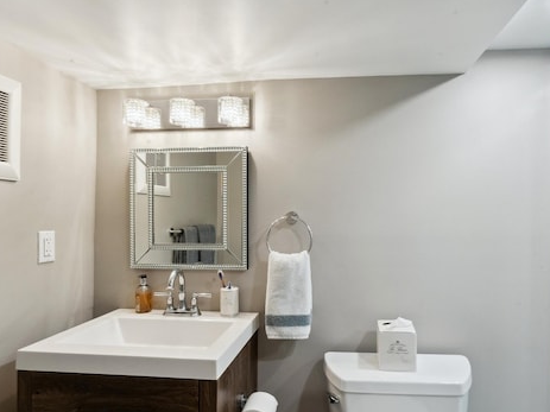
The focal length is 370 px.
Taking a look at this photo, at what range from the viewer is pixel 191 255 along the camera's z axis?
5.55 ft

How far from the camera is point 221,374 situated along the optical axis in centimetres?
114

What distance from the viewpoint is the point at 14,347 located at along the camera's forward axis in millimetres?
1392

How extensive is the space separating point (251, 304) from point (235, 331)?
0.29m

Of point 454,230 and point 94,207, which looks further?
point 94,207

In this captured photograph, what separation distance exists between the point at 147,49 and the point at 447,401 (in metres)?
1.65

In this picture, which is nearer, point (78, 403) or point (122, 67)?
point (78, 403)

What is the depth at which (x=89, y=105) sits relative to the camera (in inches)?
69.6

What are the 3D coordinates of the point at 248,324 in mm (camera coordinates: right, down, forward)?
(-97, 465, 1456)

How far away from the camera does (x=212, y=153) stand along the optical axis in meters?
1.67

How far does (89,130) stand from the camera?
5.80ft

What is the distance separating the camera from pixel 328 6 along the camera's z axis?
42.0 inches

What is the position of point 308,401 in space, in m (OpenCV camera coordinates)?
(0.15, 0.85, 1.58)

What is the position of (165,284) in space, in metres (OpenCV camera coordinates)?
(-0.49, 0.36, 1.74)

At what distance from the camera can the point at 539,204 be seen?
1.42 meters

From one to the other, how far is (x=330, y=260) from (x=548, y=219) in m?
0.92

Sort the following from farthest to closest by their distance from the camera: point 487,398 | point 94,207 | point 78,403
1. point 94,207
2. point 487,398
3. point 78,403

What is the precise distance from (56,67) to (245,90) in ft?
2.42

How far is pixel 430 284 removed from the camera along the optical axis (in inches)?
59.0

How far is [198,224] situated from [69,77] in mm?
814

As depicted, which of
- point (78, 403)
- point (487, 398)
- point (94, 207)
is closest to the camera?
point (78, 403)

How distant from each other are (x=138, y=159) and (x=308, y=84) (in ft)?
2.73

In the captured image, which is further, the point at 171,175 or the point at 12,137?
the point at 171,175
